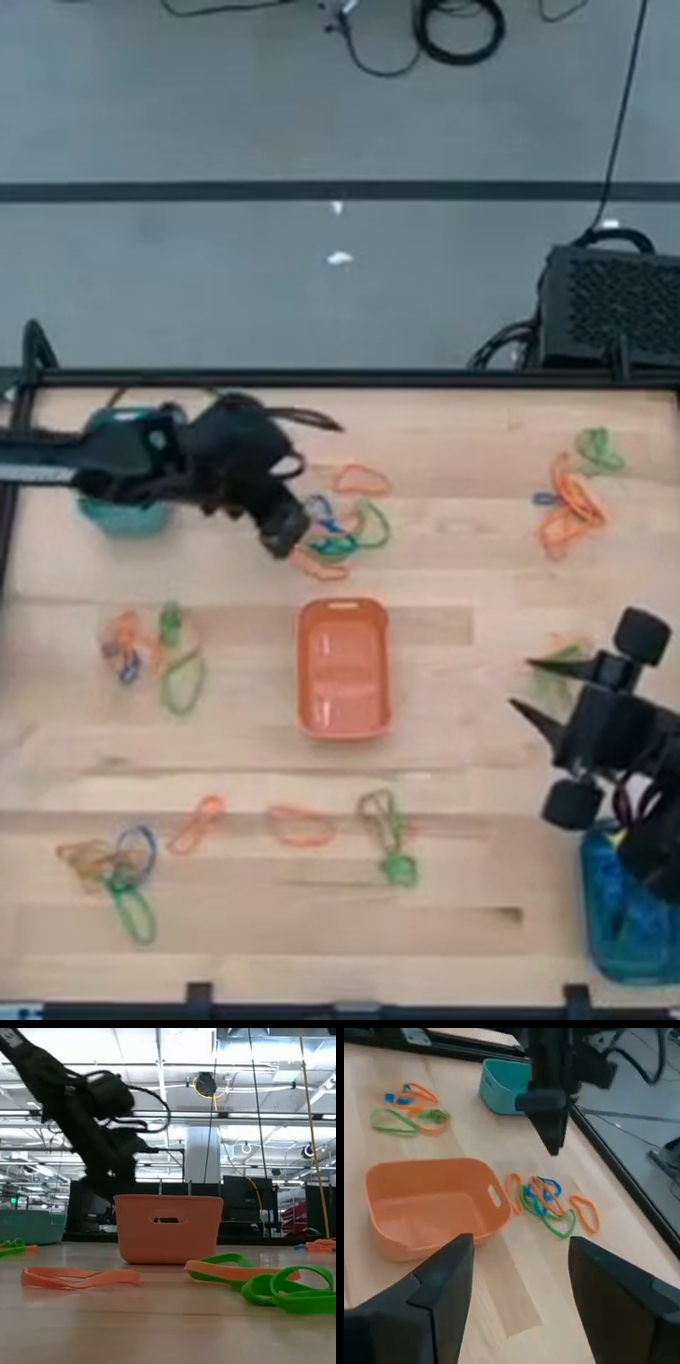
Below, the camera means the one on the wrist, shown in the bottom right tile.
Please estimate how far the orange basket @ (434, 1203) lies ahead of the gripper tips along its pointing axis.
About 27.4 centimetres along the axis.
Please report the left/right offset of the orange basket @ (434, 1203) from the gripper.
Something like 8.8 centimetres left.
